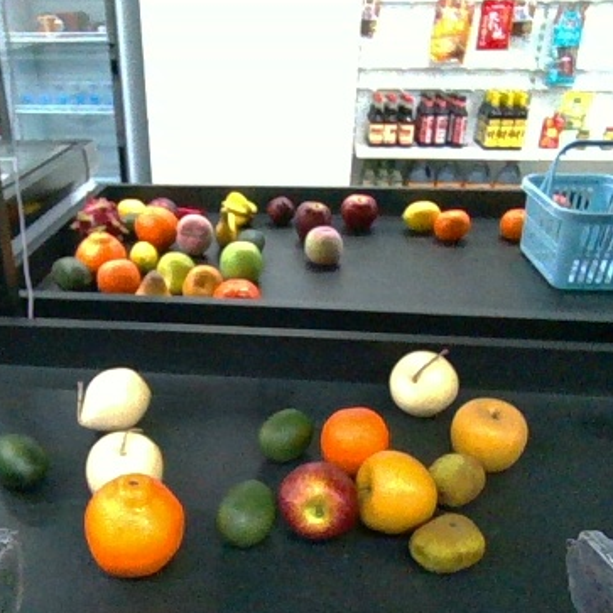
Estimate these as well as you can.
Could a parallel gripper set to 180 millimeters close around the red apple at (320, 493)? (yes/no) Yes
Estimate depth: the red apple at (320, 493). 662 millimeters
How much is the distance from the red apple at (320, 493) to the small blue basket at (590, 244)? 902 millimeters
